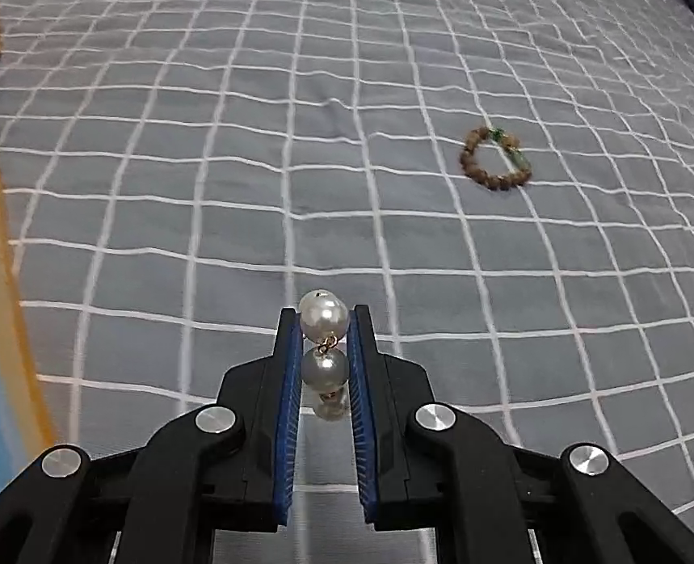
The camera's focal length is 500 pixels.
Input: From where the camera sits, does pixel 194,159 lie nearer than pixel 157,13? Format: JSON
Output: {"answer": true}
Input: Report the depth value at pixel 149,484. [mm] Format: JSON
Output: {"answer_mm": 64}
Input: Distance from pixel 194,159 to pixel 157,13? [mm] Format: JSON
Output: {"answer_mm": 234}
